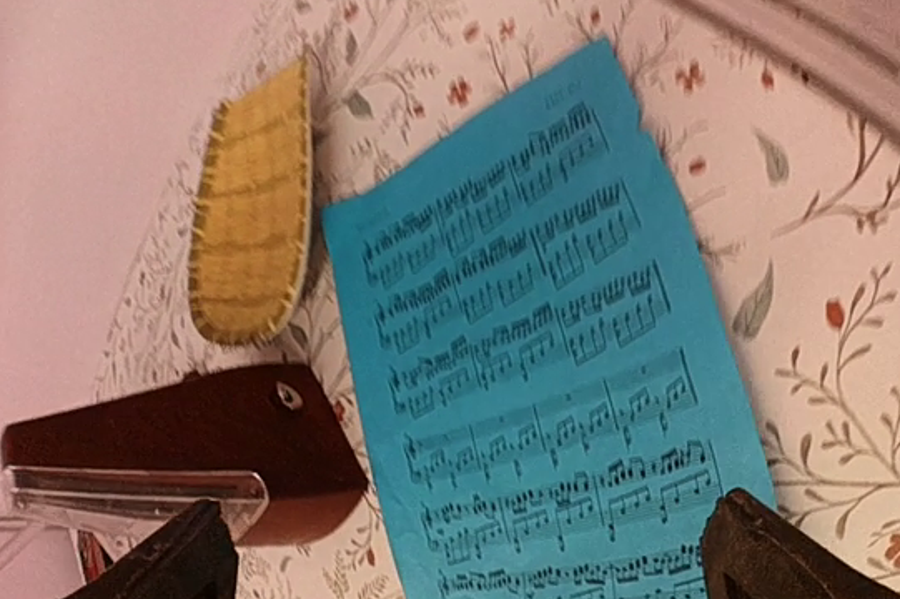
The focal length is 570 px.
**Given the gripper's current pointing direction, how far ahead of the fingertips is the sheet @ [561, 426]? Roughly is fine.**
5 inches

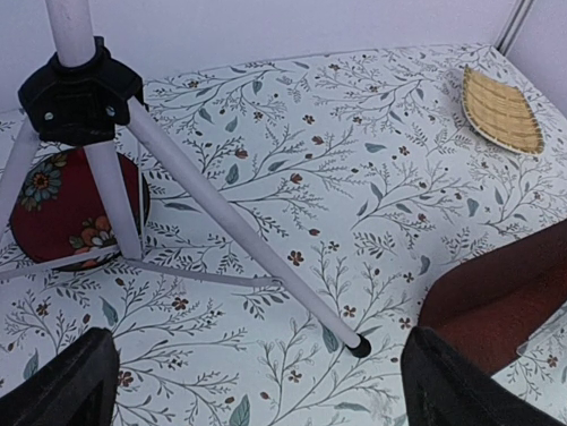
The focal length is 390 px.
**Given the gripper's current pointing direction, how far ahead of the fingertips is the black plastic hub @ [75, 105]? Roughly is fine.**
4 inches

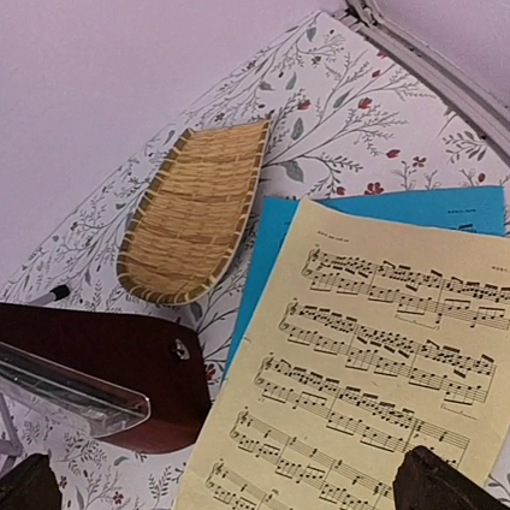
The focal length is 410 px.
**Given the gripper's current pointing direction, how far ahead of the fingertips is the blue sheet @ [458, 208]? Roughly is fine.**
8 inches

